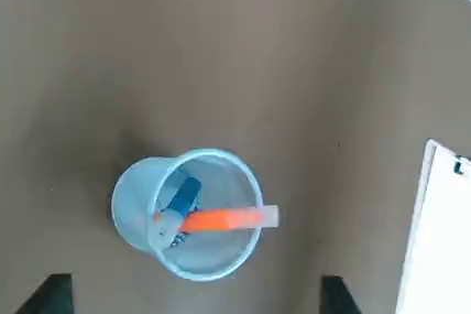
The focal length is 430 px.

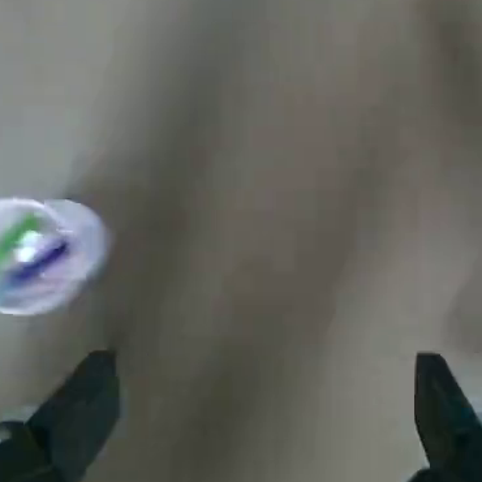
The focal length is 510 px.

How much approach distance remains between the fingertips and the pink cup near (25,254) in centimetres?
26.0
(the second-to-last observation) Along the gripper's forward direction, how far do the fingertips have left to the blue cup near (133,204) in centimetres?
15.7
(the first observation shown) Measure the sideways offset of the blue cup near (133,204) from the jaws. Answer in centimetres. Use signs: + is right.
-5.9
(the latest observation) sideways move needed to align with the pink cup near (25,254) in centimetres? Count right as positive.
-22.4
